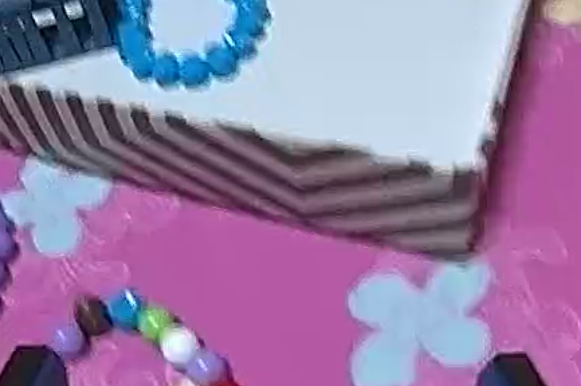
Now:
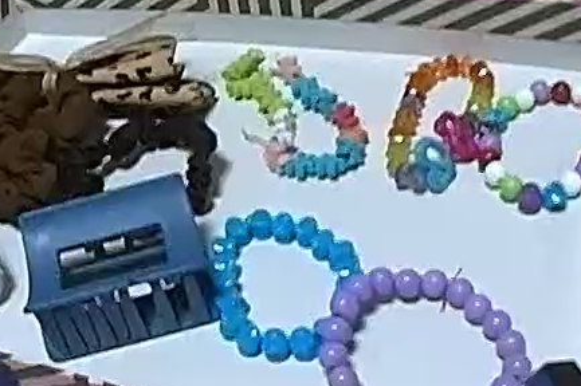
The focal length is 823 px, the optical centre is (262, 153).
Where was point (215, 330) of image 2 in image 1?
[114, 54]
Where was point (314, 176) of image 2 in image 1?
out of view
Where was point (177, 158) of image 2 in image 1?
out of view
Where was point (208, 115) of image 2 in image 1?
out of view
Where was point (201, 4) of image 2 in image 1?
out of view
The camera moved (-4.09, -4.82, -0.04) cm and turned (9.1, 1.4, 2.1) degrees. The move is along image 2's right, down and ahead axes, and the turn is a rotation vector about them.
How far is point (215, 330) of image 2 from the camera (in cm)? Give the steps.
Match in image 1: (114, 54)
Lens distortion: small
Corrected for the turn = (114, 54) rotated by (-9.1, -1.4, -2.1) degrees = (93, 191)
Disparity in y = 191 - 330 = -139 px
Pixels from centre = 191 - 153 = 38 px
Depth = (focal length * move down - pixels from centre * move ahead) / disparity = (823 * (-4.82) - 38 * (-0.04)) / (-139) = (-3966.86 - (-1.52)) / (-139) = -3965.34 / (-139) = 28.5 cm
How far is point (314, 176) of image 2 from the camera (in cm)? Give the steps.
Match in image 1: out of view, so can't triangulate
Estimated depth ≈ 33.3 cm
